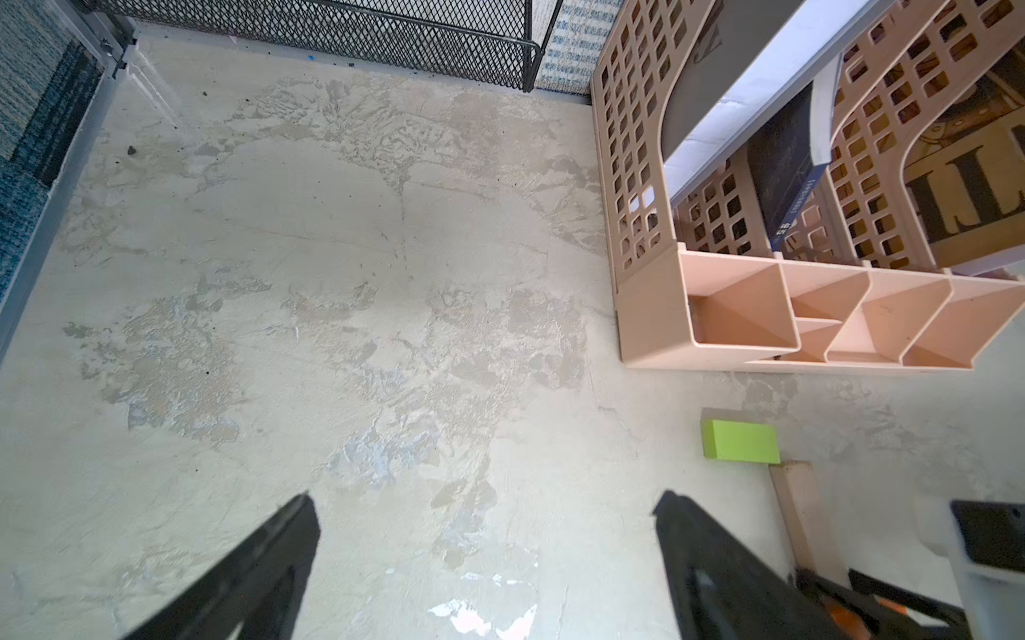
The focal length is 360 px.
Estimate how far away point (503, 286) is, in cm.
31.6
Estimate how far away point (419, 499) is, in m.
0.257
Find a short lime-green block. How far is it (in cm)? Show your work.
Position in the image: (734, 441)
Edges: (702, 438), (777, 444)
Size in pixels = sqrt((777 - 702)^2 + (444 - 438)^2) = 75 px
Physical size ≈ 6.4 cm
Distance = focal length * physical size / size in pixels = 360 * 6.4 / 75 = 30.7 cm
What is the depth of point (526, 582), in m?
0.254
